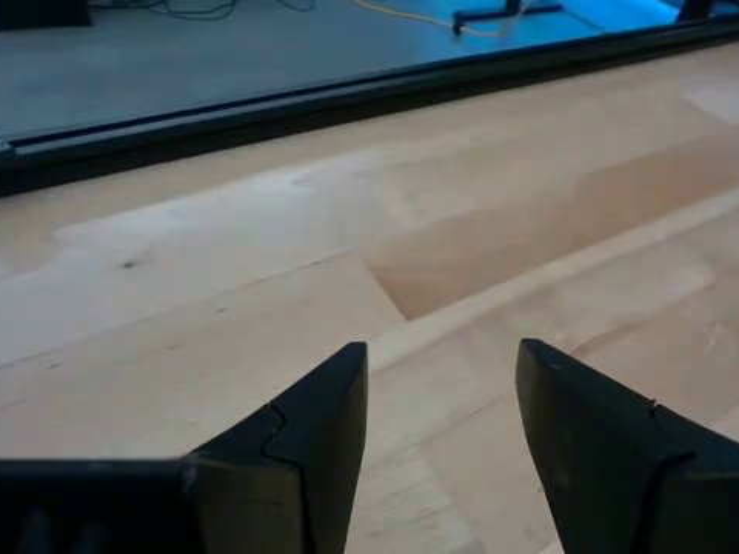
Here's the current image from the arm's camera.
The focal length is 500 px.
how far is the surface at column 100, row 37 from the surface at column 183, row 334 in real life
I need it in cm. A rough figure will do.

230

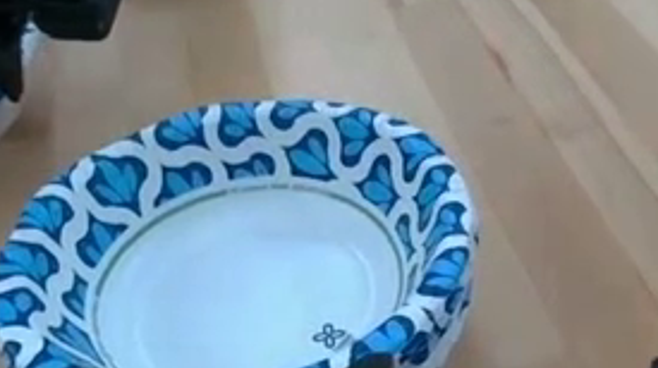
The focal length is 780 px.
how far is the surface at column 285, row 254 from the surface at column 436, row 22 in real life
I need it in cm. A rough figure will do.

26

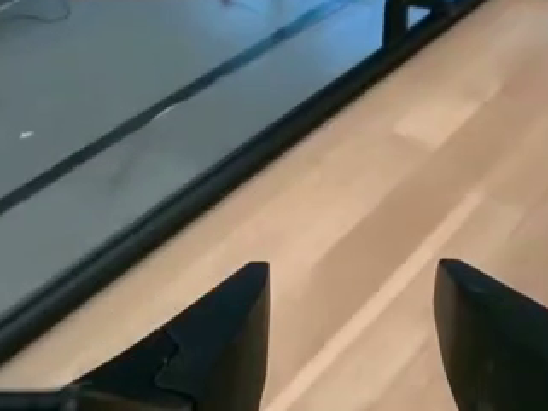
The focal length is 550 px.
how far is the surface at column 52, row 326 from the surface at column 432, row 21 in real life
I need it in cm. A rough figure will do.

49

